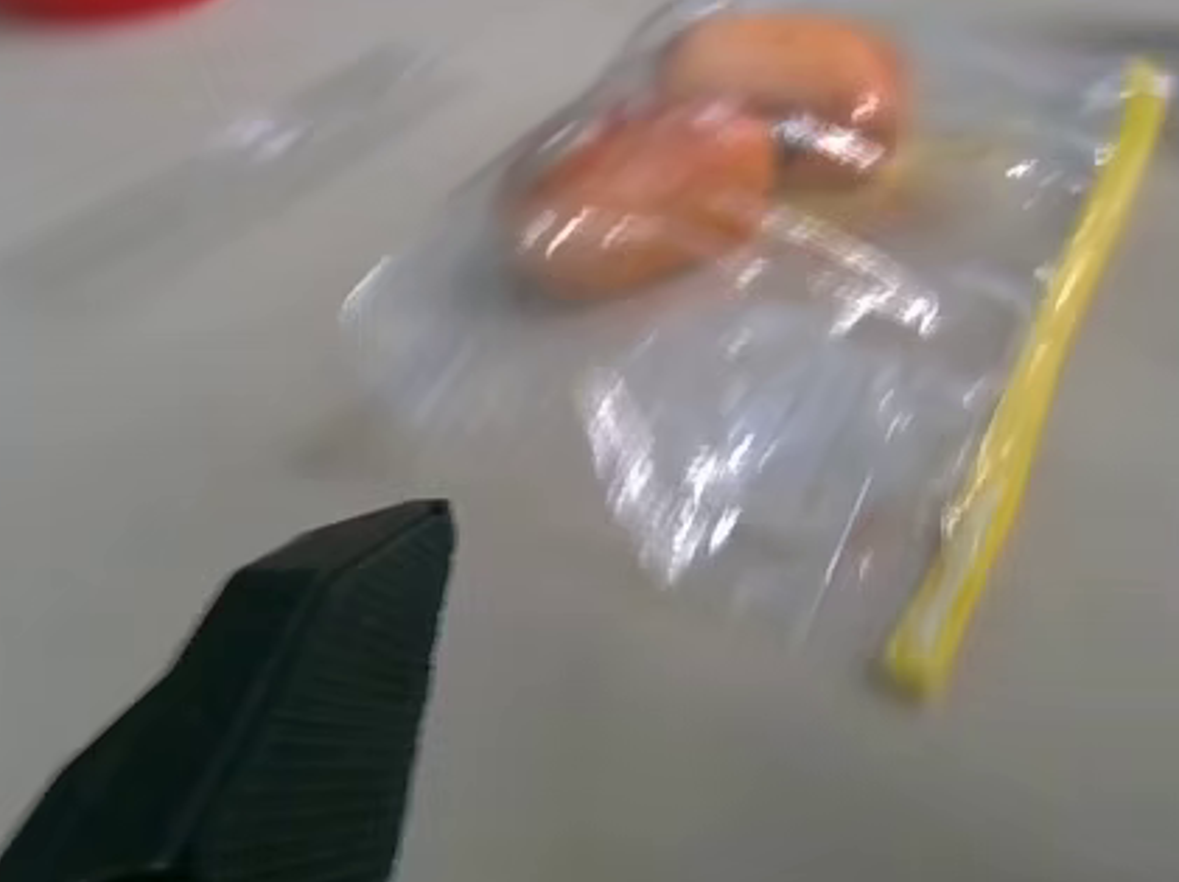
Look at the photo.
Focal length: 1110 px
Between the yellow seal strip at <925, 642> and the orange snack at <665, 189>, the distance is 14.3 centimeters.
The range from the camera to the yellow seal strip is 19.1 centimeters.
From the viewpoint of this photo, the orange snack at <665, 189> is 28.0 centimeters away.
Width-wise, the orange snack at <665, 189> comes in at 7.5 centimeters.
